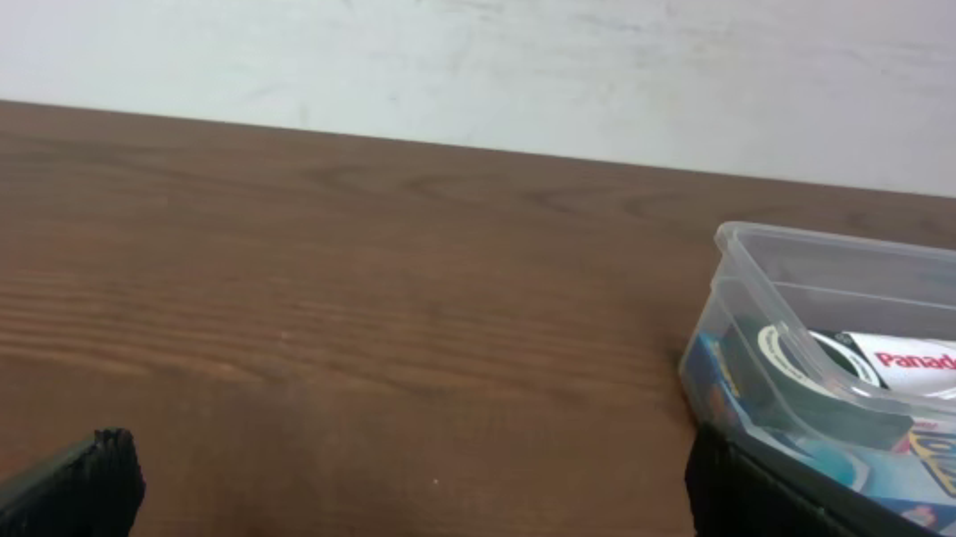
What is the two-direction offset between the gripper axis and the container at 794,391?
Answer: 0.182 m to the right, 0.103 m down
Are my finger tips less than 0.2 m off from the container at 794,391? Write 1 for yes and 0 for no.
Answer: 0
